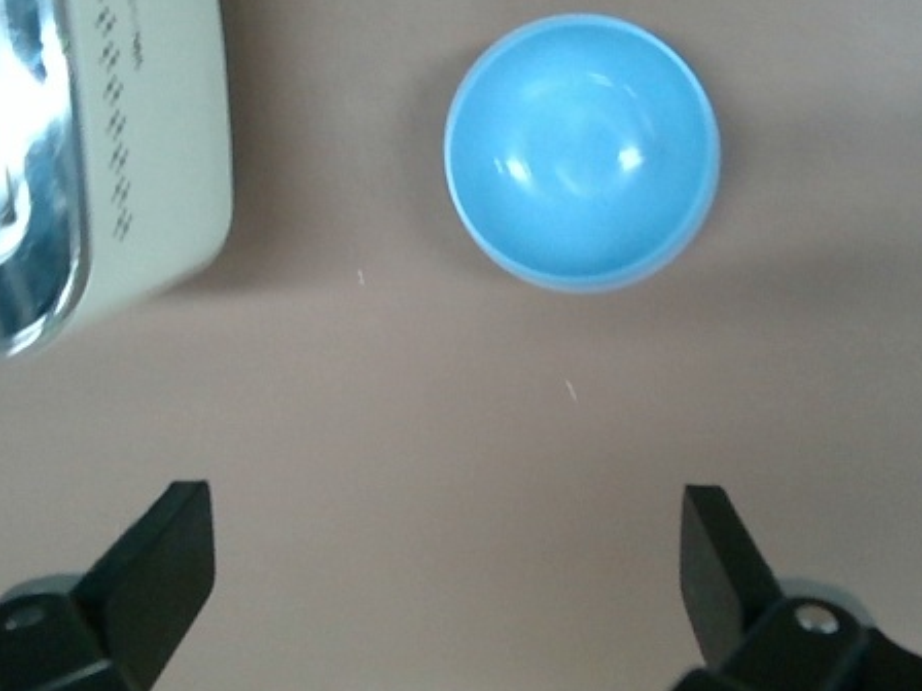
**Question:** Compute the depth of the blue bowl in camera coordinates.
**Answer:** 0.427m.

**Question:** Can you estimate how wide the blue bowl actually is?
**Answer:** Around 0.140m, I'd say.

